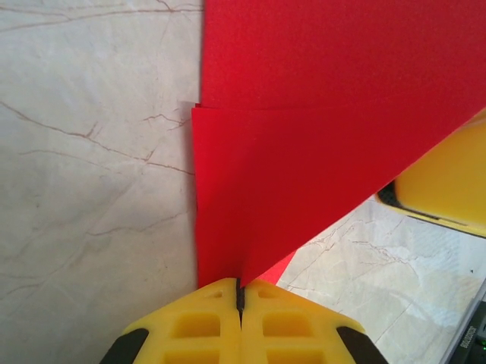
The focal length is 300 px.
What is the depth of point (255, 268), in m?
0.087
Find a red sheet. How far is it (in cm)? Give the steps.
Location: (345, 87)
Edges: (194, 142), (436, 142)
Apparent span = 436 - 194 = 242 px
Actual span ~ 6.0 cm
Depth = focal length * actual span / apparent span = 300 * 6.0 / 242 = 7.4 cm
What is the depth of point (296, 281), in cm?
12.0
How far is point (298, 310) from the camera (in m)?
0.070
